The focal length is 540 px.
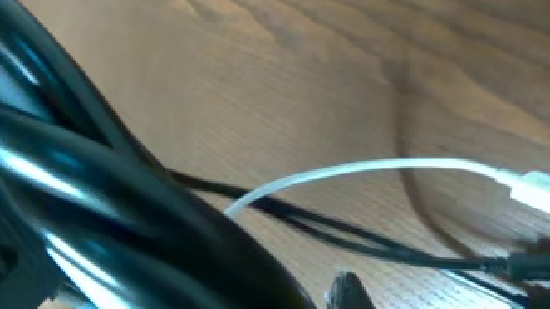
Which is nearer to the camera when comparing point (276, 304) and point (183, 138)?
point (276, 304)

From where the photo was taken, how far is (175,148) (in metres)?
0.387

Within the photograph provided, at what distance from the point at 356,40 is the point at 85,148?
0.215 meters

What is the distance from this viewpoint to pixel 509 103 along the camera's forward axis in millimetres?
217

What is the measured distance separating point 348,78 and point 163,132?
0.564 ft

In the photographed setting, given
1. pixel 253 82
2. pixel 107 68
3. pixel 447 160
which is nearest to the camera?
pixel 447 160

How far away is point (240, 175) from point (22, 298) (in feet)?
0.744

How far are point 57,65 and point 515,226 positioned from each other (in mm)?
184

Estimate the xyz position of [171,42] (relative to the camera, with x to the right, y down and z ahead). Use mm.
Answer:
(-76, -84, 402)

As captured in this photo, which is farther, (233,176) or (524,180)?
(233,176)

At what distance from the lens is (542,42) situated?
0.208 meters

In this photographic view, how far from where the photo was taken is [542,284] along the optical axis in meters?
0.203

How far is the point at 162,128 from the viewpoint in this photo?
402 mm

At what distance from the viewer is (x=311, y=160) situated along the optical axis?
11.54 inches

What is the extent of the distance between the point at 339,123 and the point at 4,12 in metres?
0.205

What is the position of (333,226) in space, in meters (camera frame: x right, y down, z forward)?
(0.030, 0.037, 0.278)

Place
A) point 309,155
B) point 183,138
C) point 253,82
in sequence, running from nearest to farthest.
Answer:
point 309,155 → point 253,82 → point 183,138

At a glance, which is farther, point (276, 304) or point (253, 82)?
point (253, 82)

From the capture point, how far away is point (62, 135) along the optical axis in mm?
82

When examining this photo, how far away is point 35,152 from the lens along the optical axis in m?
0.080

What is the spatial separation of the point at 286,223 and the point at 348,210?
0.044 metres

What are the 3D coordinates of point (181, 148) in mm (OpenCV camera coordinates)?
(-65, -4, 382)

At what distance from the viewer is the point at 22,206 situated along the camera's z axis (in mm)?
81
